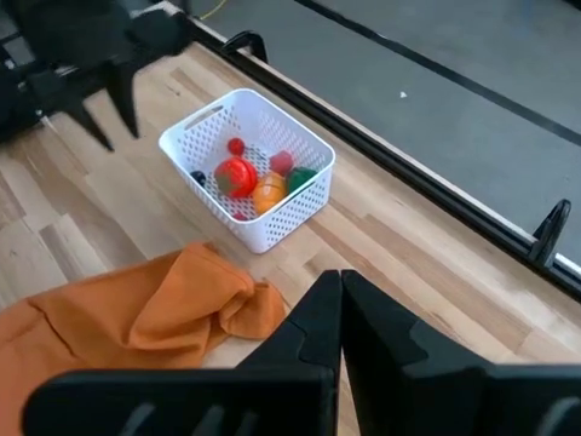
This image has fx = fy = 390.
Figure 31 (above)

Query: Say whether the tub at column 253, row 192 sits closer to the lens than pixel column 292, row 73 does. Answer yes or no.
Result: Yes.
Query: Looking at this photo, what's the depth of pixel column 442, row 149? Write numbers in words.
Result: One hundred sixty-nine centimetres.
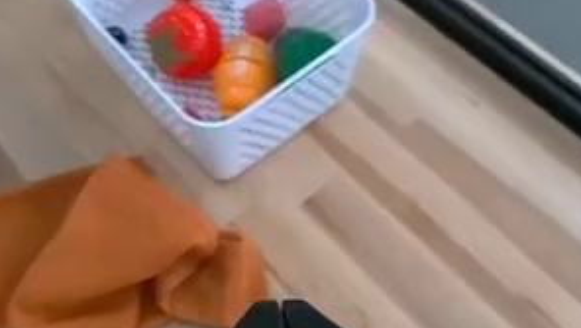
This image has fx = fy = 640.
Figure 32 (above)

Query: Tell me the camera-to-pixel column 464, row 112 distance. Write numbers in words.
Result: Forty-eight centimetres.
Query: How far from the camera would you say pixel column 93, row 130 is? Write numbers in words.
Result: Forty-seven centimetres.
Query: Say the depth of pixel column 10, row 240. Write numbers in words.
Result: Forty centimetres.
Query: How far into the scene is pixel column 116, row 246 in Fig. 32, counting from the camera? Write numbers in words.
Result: Thirty-seven centimetres.
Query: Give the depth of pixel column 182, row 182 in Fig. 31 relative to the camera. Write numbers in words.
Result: Fifty-seven centimetres.
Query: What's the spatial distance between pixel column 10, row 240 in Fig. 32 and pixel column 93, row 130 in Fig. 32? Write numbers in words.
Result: Eleven centimetres.
